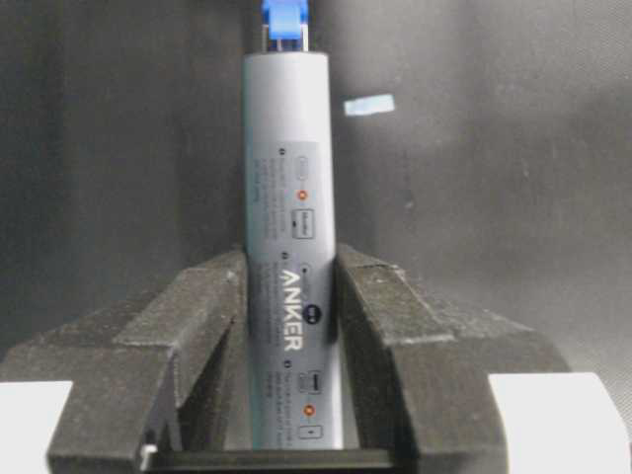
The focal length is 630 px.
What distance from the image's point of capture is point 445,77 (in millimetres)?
214

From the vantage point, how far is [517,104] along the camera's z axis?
0.211m

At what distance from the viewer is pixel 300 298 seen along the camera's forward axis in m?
0.150

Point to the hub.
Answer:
[287, 178]
